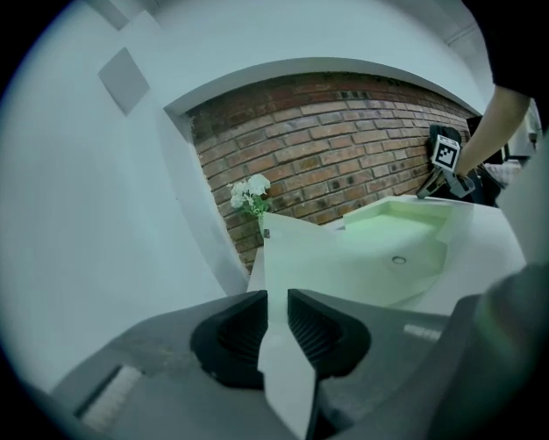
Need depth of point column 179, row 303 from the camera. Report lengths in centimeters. I'd say 24.0cm.
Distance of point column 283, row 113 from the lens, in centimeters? Approximately 47.3cm.
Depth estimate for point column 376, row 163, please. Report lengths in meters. 0.515m, roughly.
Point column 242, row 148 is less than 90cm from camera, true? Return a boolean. True
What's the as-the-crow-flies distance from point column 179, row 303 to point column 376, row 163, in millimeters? The distance is about 896mm.
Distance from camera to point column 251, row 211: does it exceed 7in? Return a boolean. True
